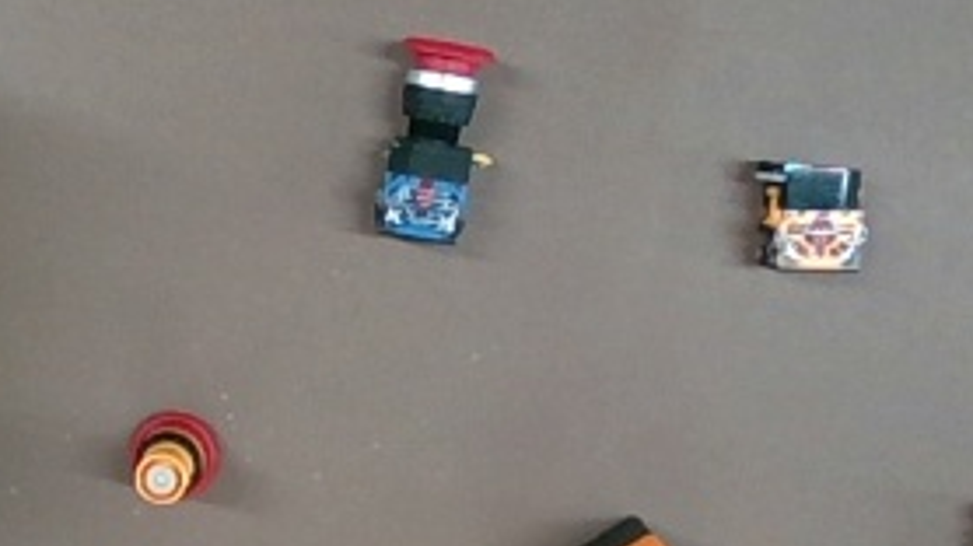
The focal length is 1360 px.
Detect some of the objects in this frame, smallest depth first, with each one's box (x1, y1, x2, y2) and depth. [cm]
1. small toy figure: [374, 35, 497, 245]; 53.8 cm
2. small toy figure: [756, 161, 868, 273]; 53.9 cm
3. small toy figure: [130, 410, 224, 504]; 55.5 cm

